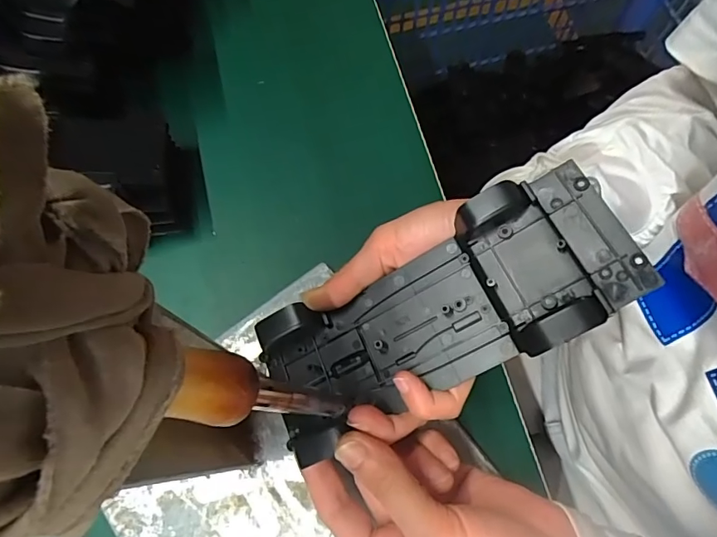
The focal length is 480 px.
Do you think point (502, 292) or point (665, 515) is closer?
point (502, 292)

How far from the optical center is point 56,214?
0.304 ft

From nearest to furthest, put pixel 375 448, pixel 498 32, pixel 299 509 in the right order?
1. pixel 375 448
2. pixel 299 509
3. pixel 498 32

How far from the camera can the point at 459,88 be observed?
3.991 ft

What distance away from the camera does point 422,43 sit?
1066 mm

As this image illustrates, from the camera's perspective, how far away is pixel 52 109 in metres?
0.314

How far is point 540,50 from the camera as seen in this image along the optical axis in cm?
119.5

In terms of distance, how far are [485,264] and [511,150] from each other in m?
1.055

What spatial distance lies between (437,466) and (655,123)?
0.244 metres

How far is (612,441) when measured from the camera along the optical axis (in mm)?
352

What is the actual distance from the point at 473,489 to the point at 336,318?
0.117 metres

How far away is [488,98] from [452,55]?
132 millimetres

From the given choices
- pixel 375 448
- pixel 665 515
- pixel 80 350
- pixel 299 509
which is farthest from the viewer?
pixel 665 515

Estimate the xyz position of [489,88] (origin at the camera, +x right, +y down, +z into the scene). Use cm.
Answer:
(31.6, -43.6, 115.7)

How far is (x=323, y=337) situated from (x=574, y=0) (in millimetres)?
1138

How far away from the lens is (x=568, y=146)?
0.306 m

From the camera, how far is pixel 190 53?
0.388 metres

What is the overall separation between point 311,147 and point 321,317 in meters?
0.335

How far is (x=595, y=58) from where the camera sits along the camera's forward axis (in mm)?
1158

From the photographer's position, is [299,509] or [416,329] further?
[299,509]

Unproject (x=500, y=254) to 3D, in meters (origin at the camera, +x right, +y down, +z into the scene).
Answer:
(0.069, -0.007, 0.234)

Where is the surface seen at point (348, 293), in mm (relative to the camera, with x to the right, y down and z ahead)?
(-6, 14, 260)

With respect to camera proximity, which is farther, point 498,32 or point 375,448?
point 498,32
